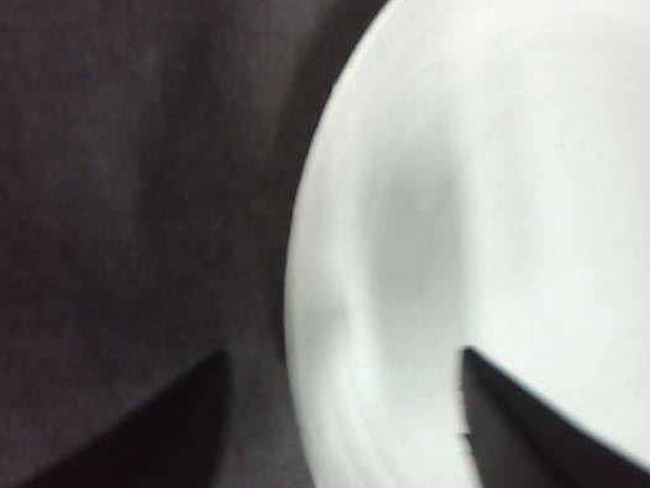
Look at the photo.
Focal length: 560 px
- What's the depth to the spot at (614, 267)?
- ~16.6cm
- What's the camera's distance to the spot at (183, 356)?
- ~13.6cm
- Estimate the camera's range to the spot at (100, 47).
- ~12.8cm
